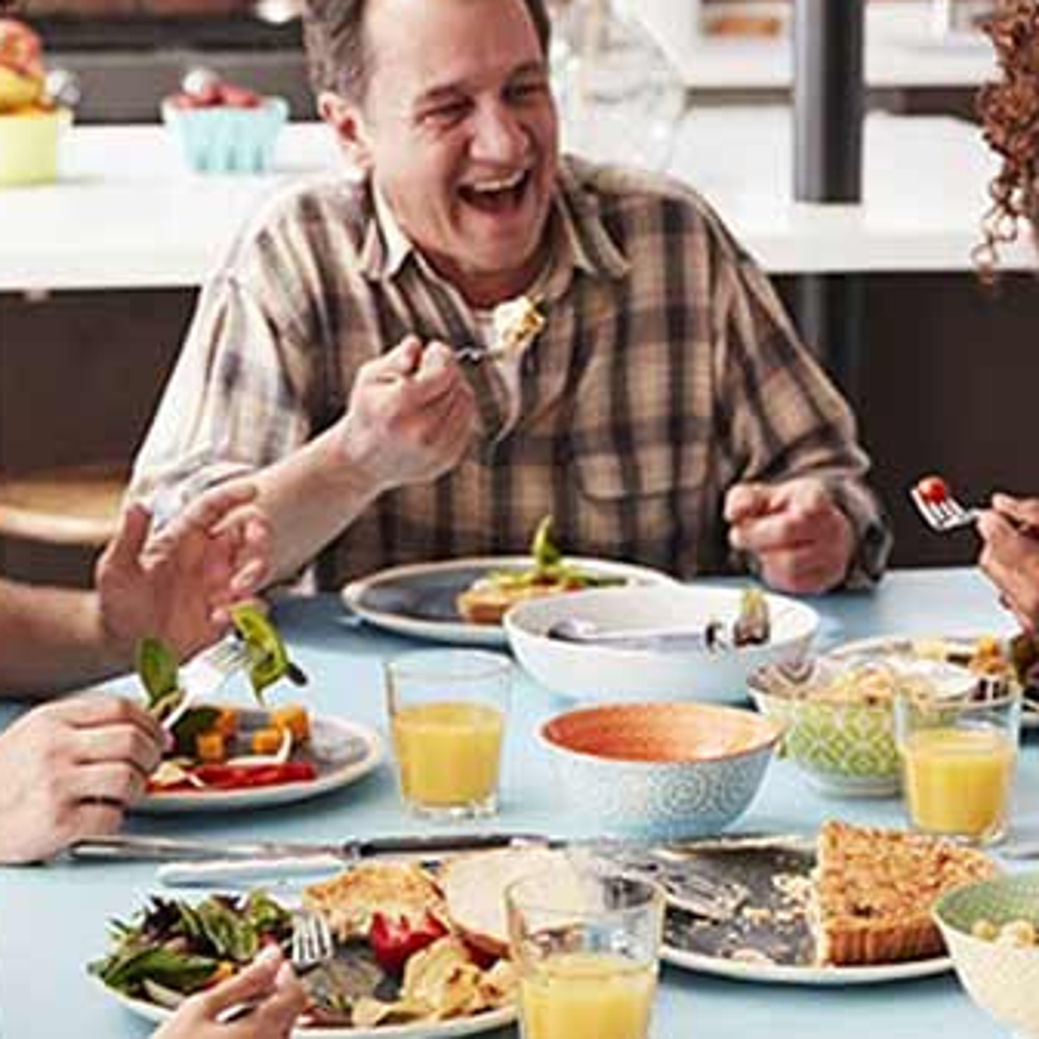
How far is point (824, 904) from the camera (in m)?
2.256
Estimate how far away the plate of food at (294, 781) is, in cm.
258.4
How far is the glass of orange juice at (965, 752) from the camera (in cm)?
242.0
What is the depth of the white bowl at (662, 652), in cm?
281.2
